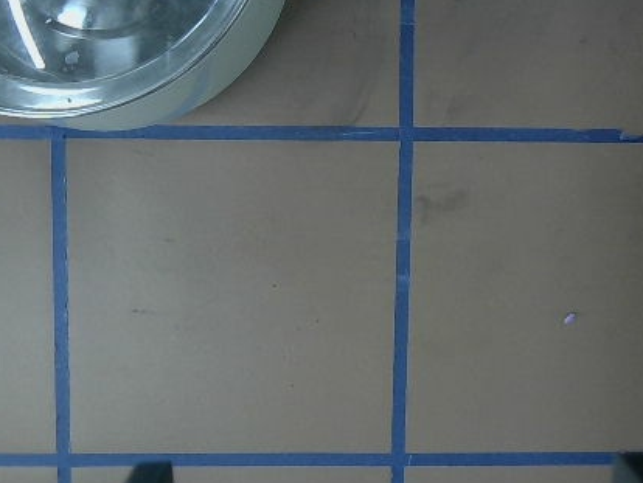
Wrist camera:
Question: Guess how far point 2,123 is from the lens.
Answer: 50.0 cm

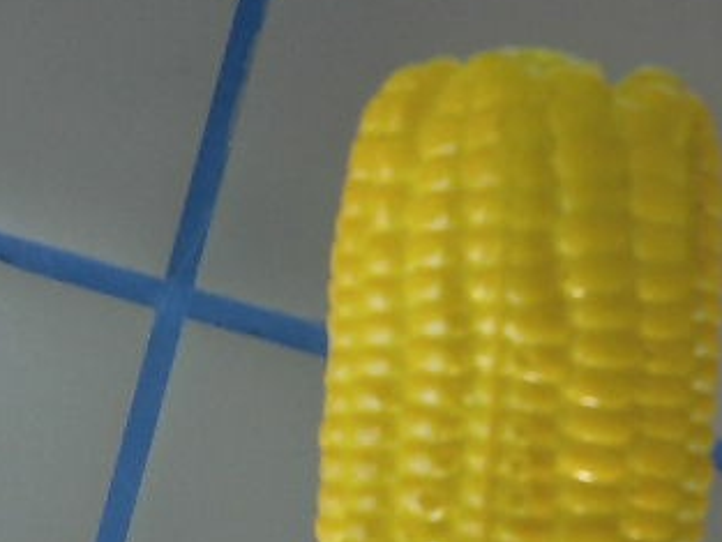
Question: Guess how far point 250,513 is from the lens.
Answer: 33.4 cm

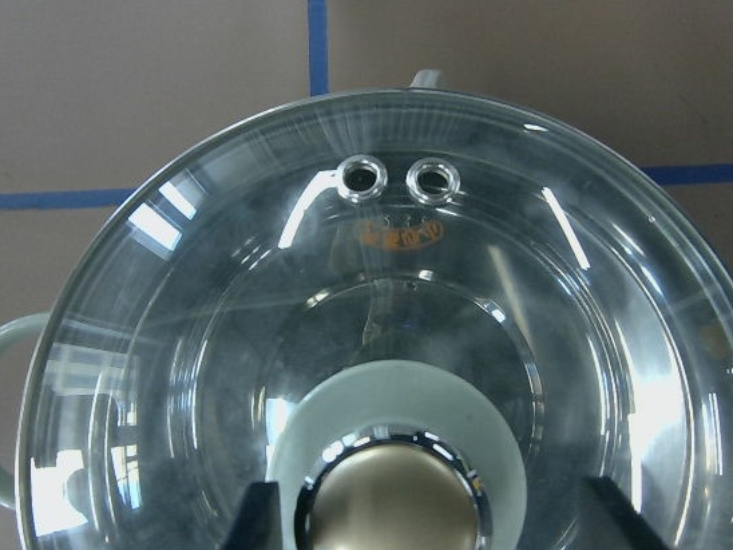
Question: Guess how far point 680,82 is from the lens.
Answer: 32.4 cm

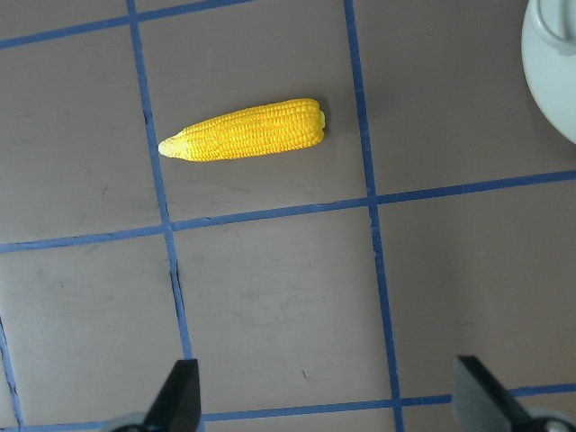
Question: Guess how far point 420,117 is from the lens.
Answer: 44.9 cm

